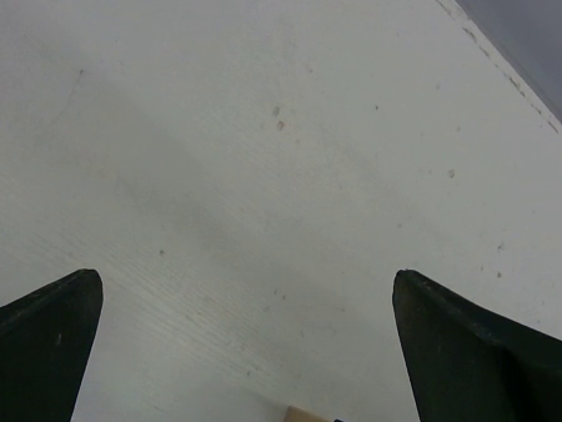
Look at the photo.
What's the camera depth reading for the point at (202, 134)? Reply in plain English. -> I'd estimate 13.8 inches.
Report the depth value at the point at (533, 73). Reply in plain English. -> Maybe 21.3 inches.
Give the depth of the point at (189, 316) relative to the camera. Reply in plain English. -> I'd say 12.7 inches.
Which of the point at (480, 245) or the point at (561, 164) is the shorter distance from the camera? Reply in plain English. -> Closer: the point at (480, 245)
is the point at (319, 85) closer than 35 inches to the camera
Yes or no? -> Yes.
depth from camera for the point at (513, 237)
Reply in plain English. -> The depth is 19.4 inches.
